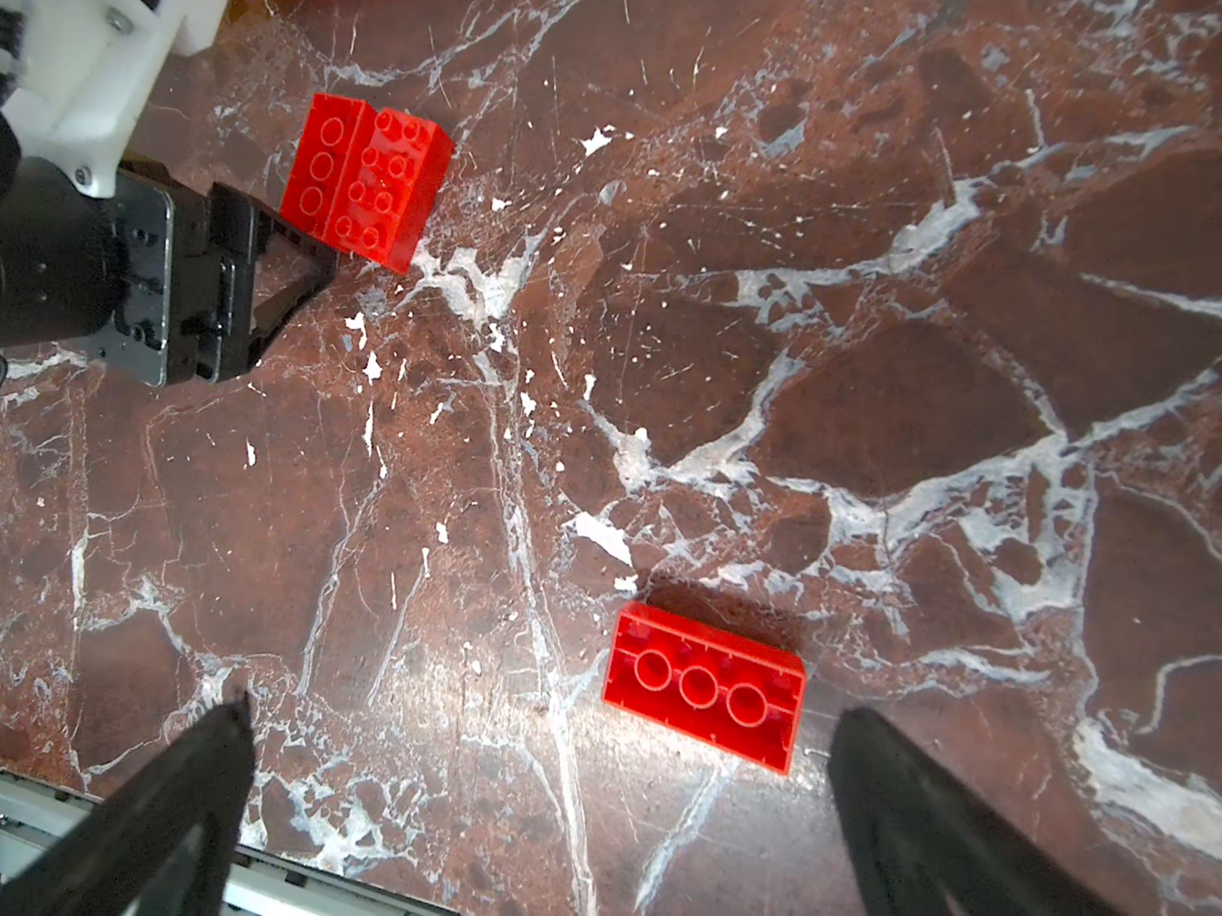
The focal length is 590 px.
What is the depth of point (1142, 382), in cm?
18.8
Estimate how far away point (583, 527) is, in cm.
24.5
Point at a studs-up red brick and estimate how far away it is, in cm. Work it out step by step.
Position in the image: (372, 161)
Edges: (297, 152), (432, 203)
Size in the image = √((432 − 297)² + (203 − 152)²) = 144 px
True size ≈ 7.0 cm
Depth = focal length × true size / size in the image = 590 × 7.0 / 144 = 28.7 cm
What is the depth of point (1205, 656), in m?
0.18
